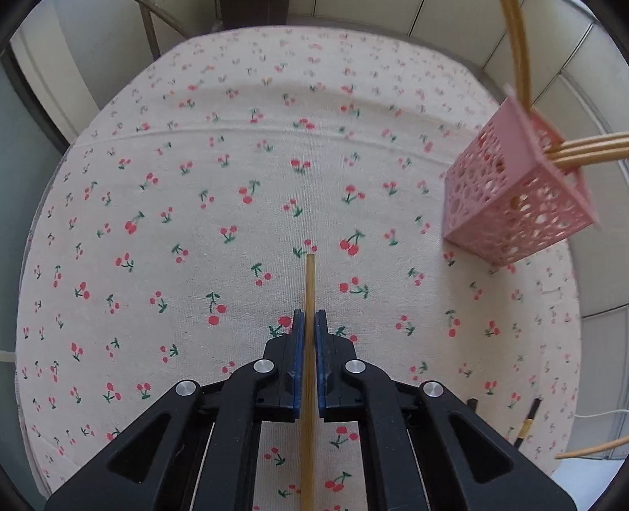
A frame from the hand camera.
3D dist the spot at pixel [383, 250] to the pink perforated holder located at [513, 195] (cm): 9
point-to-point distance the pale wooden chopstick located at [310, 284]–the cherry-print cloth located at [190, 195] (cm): 10
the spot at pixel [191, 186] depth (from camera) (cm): 15
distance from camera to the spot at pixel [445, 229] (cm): 16
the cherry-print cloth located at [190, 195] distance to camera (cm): 15
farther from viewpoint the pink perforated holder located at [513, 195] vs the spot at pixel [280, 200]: spot at pixel [280, 200]
